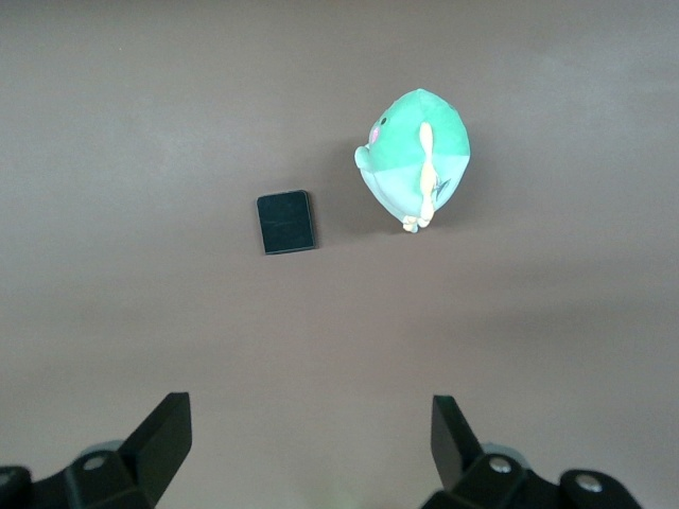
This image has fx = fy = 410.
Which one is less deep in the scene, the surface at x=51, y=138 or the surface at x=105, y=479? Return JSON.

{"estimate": "surface at x=105, y=479"}

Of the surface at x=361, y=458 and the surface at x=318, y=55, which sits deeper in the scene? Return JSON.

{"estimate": "surface at x=361, y=458"}

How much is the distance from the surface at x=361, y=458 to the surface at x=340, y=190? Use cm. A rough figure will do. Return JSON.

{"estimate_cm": 42}

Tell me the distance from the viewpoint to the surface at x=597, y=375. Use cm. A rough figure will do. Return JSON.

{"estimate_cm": 61}

